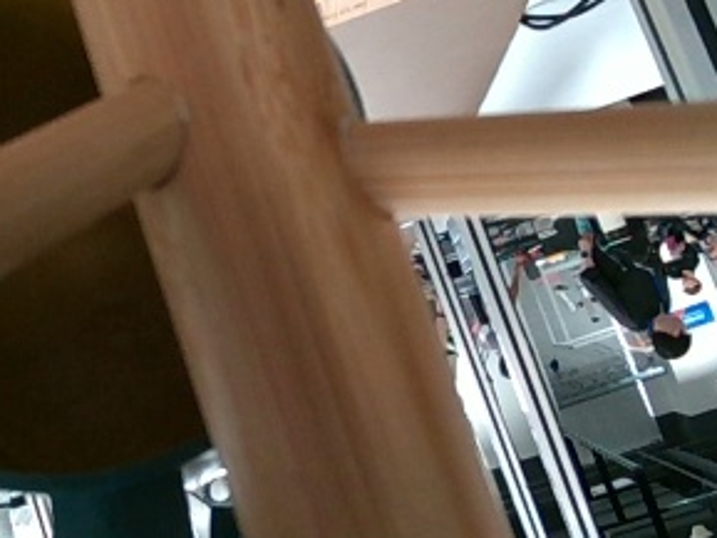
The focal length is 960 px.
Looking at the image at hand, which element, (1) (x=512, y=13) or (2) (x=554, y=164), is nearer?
(2) (x=554, y=164)

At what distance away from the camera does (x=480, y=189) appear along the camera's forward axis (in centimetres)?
8.7

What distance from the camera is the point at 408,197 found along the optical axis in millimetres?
89

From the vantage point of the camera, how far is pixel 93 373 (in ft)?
0.494

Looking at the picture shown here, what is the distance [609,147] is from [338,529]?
39 mm

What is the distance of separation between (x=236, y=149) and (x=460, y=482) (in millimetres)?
35

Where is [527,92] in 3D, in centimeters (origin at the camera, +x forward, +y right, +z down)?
(141.4, 23.7, -25.3)

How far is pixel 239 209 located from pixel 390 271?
0.049 feet

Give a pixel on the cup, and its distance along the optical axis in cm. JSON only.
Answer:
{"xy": [68, 338], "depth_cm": 15.3}

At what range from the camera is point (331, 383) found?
0.276 feet

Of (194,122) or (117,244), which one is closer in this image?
(194,122)

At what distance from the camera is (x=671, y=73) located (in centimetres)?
58.4

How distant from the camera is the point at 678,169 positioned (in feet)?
0.270

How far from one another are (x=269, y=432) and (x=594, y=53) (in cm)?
132.1

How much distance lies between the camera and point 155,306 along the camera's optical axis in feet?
0.501

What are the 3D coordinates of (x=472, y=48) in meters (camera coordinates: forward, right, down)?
(1.059, 0.121, -0.239)

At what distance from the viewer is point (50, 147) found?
78 mm
